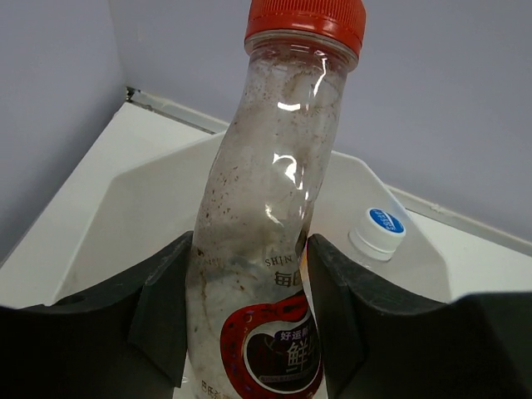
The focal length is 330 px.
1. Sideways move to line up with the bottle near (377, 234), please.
8.3cm right
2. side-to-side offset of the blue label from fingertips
8.4cm right
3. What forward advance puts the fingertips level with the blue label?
5.3cm
